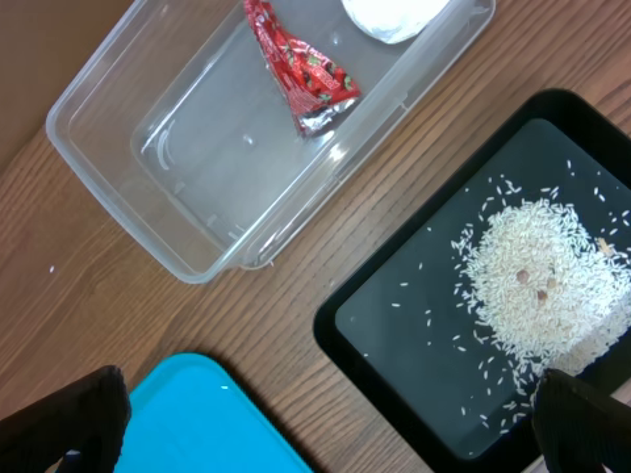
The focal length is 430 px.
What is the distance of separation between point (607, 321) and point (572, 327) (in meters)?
0.026

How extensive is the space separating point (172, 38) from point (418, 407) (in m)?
0.379

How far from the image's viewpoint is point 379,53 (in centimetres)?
37.1

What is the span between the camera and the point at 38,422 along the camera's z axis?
7.0 centimetres

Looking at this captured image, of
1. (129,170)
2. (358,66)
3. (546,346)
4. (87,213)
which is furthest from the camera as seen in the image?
(87,213)

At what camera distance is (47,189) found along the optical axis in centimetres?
45.7

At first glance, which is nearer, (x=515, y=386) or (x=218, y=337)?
(x=515, y=386)

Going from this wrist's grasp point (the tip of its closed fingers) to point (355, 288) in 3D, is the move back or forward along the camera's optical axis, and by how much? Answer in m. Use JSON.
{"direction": "forward", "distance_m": 0.279}

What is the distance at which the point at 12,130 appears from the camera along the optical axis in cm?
44.5

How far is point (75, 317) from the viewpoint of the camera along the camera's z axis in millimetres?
443

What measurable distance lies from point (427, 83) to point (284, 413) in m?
0.318

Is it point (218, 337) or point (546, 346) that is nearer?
point (546, 346)

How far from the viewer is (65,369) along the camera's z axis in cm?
44.3

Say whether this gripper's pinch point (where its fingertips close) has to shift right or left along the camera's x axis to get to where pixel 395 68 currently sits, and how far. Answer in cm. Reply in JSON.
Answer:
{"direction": "right", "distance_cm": 4.9}

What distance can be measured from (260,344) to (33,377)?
256 mm

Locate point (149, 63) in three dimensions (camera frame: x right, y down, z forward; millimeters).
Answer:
(-142, -147, 366)

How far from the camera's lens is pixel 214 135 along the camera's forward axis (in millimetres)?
408

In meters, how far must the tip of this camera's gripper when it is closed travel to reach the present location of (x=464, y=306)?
0.285

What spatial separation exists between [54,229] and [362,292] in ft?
1.081

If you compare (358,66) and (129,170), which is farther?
(129,170)

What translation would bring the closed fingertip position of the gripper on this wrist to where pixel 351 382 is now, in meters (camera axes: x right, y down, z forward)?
(0.029, 0.094, 0.279)

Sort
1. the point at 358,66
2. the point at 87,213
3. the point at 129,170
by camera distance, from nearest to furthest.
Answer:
the point at 358,66, the point at 129,170, the point at 87,213

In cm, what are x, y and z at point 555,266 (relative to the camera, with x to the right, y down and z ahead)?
(19.3, 2.4, 33.6)

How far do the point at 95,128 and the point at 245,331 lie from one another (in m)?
0.219

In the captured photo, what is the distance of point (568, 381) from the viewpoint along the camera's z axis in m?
0.082

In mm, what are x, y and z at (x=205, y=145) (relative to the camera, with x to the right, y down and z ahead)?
(-104, -87, 410)

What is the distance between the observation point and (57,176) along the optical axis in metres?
0.455
